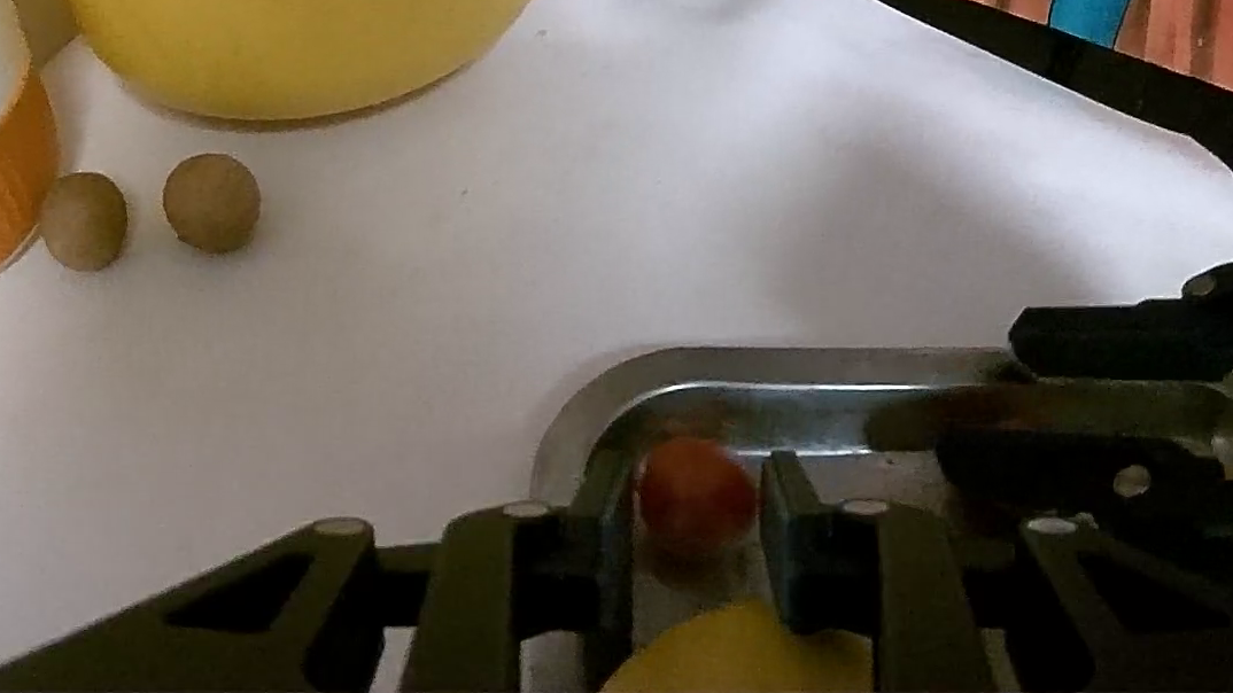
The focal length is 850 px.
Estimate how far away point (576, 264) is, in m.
0.229
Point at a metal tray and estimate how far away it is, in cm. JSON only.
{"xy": [865, 421], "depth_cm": 19.5}
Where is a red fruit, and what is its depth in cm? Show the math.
Location: (699, 499)
Opposite edges: (656, 448), (729, 545)
Size in pixels = √((729 − 656)² + (545 − 448)²) = 121 px
Real size ≈ 2.2 cm
Distance = focal length × real size ÷ size in pixels = 850 × 2.2 ÷ 121 = 15.5 cm
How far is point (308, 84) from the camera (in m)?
0.217
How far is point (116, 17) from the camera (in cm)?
18.3
